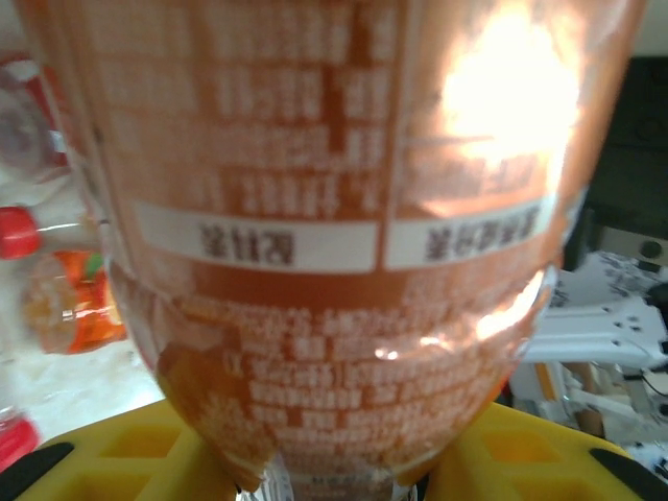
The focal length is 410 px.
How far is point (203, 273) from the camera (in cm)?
4.7
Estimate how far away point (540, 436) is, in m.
0.068
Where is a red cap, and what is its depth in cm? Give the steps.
Pixel: (19, 237)
Opposite edges: (20, 207), (20, 257)
Span in the image = 257 − 207 = 50 px
True span ≈ 2.9 cm
Distance from the camera = focal length × true span ÷ span in the image = 410 × 2.9 ÷ 50 = 23.8 cm
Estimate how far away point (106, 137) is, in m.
0.044
